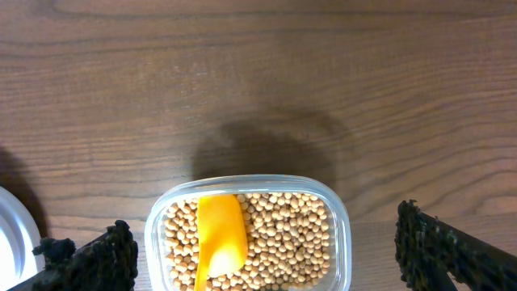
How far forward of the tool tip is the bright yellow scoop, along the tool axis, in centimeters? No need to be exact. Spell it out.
Eight centimetres.
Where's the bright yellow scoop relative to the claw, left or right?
Left.
